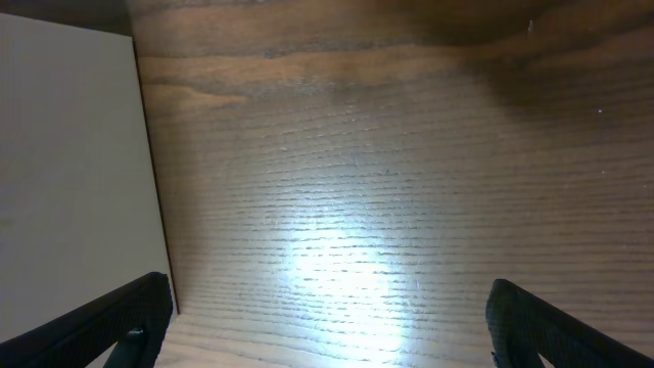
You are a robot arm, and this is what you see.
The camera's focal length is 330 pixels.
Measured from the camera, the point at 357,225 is 18.7 cm away.
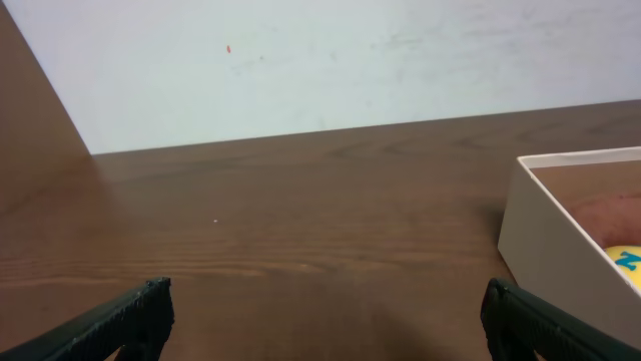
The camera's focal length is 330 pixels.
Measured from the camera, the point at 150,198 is 49.1 cm away.
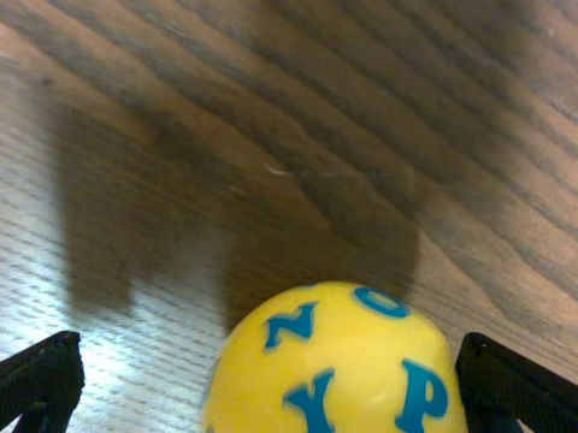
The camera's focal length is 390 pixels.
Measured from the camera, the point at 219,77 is 11.0 cm away.
